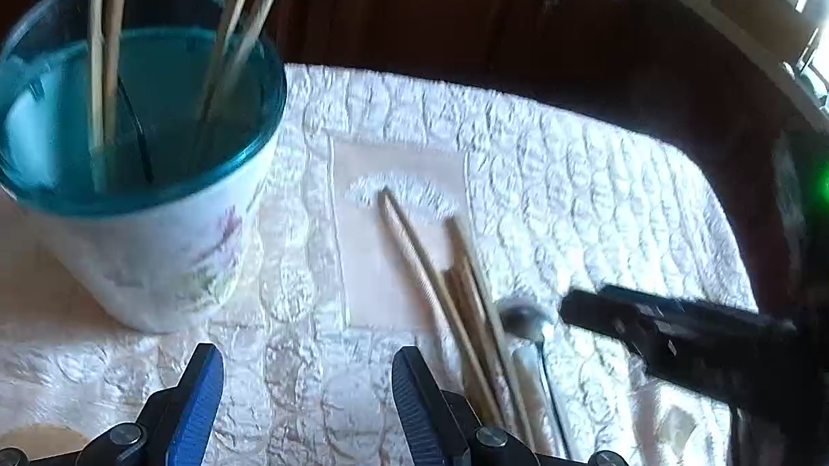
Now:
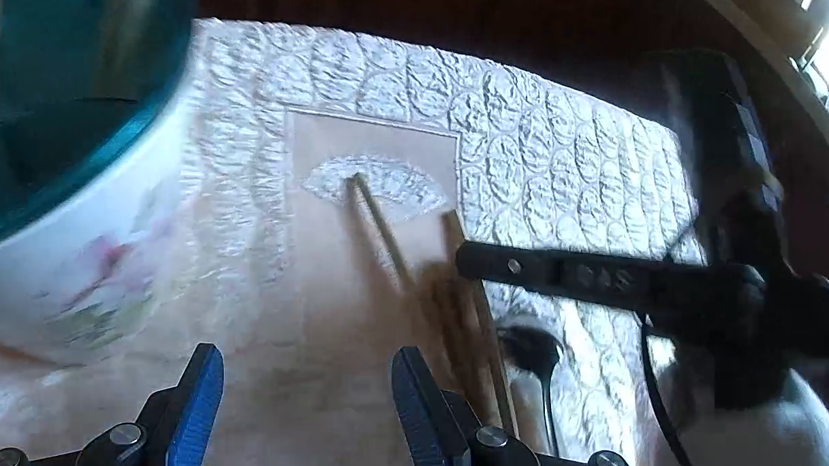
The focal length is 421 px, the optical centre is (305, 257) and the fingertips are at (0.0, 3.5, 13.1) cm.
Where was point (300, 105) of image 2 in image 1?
[340, 133]
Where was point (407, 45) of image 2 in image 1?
[422, 82]
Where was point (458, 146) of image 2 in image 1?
[466, 163]
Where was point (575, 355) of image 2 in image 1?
[570, 330]
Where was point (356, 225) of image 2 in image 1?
[386, 228]
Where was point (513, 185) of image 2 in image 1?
[514, 194]
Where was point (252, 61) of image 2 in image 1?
[301, 98]
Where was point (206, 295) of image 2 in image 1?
[272, 278]
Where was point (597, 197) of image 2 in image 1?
[588, 202]
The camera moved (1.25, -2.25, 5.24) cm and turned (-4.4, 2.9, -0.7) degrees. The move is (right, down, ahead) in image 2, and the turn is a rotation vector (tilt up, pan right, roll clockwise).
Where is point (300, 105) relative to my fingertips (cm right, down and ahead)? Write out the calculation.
In image 1: (340, 133)
Lens distortion: small
With the camera's turn undone = (340, 133) rotated by (4.4, -2.9, 0.7) degrees = (321, 98)
Disparity in x = 321 - 300 = 21 px
Pixels from centre = 321 - 305 = 16 px
Depth = (focal length * move right - pixels from centre * move ahead) / disparity = (421 * 1.25 - 16 * 5.24) / 21 = (526.25 - 83.84) / 21 = 442.41 / 21 = 21.1 cm
Right of the camera ≈ -0.2 cm
Down from the camera ≈ -7.9 cm
Offset = (right, down, depth) - fingertips = (-0.2, -7.9, 21.1) - (0.0, 3.5, 13.1) = (-0.2, -11.4, 8.0) cm
Is that point where the fingertips would close? no
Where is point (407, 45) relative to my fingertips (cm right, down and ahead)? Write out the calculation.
In image 1: (422, 82)
Lens distortion: too large to triangulate
Estimated depth ≈ 22.8 cm
Right of the camera ≈ 6.2 cm
Down from the camera ≈ -12.9 cm
Offset = (right, down, depth) - fingertips = (6.2, -12.9, 22.8) - (0.0, 3.5, 13.1) = (6.2, -16.4, 9.7) cm
Is that point where the fingertips would close? no
